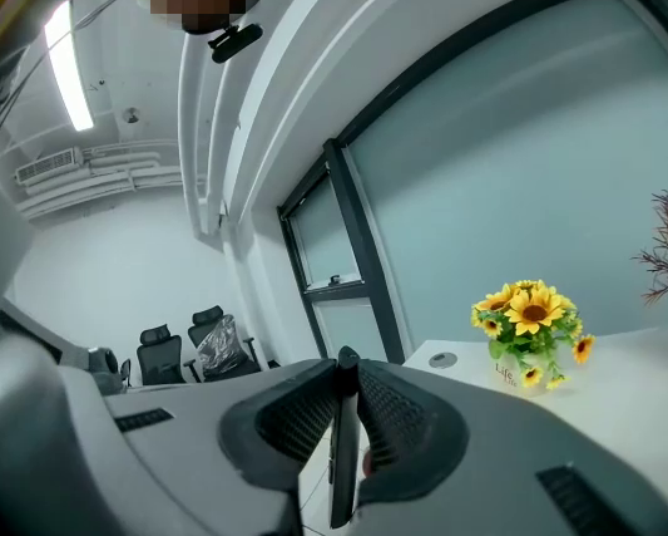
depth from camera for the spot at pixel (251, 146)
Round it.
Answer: 44 inches.
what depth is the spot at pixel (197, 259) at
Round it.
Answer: 87 inches.
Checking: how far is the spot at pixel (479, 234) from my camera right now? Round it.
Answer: 23 inches.
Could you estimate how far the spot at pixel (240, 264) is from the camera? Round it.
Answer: 85 inches.
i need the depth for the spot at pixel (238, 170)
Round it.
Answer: 52 inches.
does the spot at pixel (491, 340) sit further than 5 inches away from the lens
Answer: Yes.
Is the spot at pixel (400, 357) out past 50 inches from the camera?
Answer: No.
